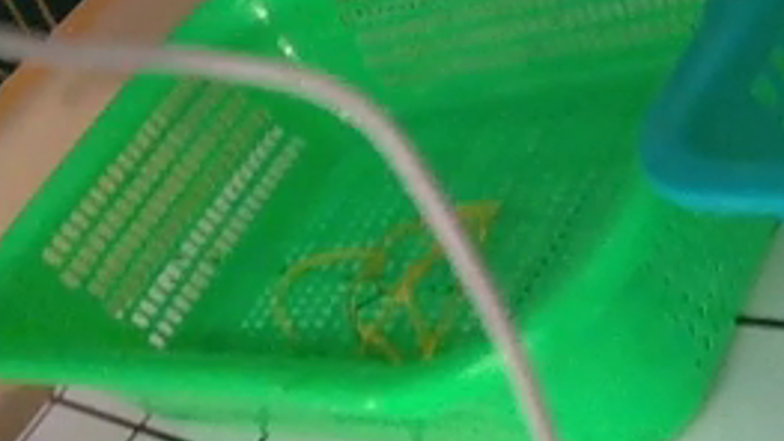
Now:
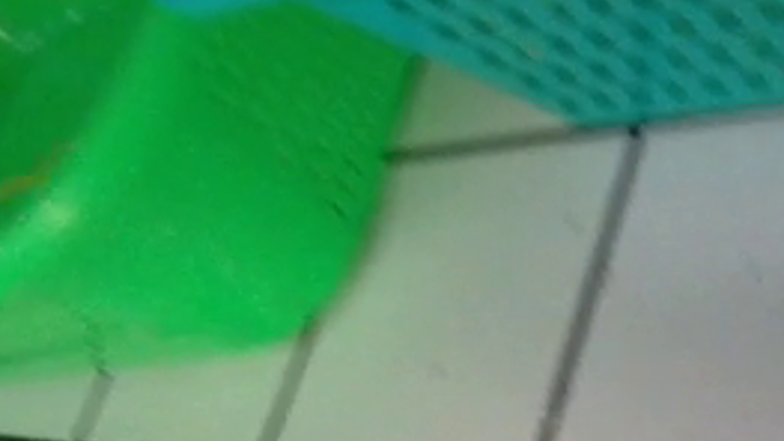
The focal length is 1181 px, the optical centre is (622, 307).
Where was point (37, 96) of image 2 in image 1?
[362, 174]
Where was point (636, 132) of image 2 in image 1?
out of view
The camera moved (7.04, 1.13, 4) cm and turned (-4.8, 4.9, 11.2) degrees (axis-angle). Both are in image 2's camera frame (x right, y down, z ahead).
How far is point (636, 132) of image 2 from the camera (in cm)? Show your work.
In image 1: out of view, so can't triangulate
Estimated depth ≈ 29.6 cm
